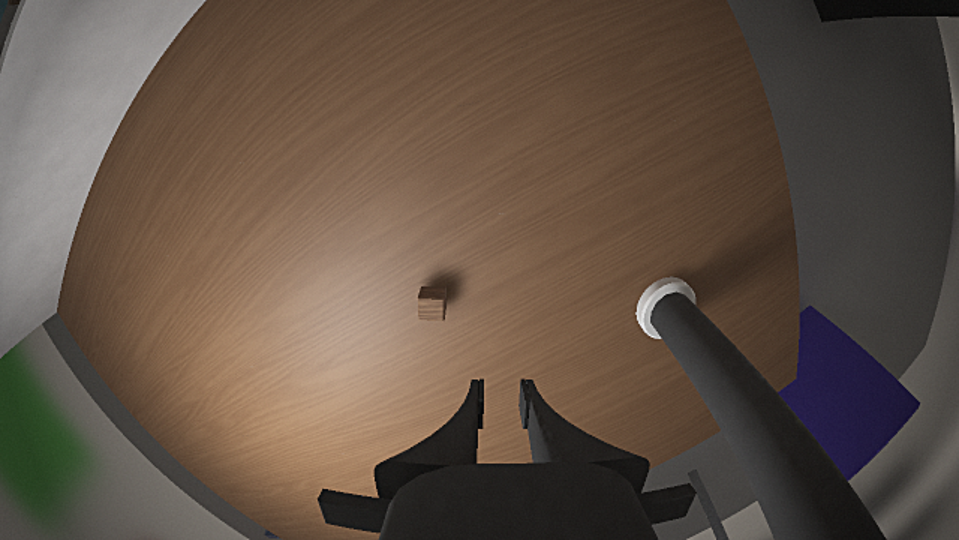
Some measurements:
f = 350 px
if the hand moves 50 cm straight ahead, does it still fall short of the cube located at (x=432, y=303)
No.
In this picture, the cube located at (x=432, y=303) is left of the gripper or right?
Left.
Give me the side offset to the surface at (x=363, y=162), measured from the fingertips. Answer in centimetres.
Left by 14.6 cm.
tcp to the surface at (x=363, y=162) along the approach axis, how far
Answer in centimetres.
23.9 cm.
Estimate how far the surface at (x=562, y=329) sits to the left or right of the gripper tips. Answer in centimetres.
Right by 9.9 cm.
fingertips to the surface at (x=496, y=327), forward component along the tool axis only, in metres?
0.296 m.
